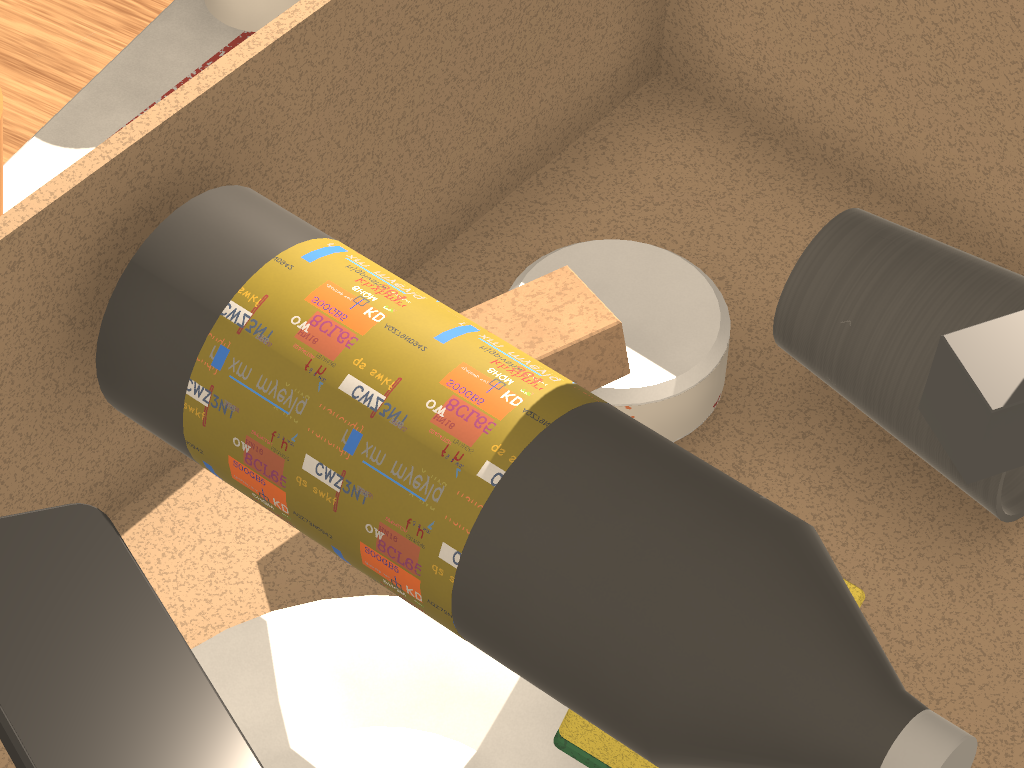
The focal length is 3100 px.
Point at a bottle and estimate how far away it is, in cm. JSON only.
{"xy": [503, 499], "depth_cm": 94.4}
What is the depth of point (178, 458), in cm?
113.8
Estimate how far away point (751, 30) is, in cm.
124.2
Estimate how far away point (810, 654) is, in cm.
91.6
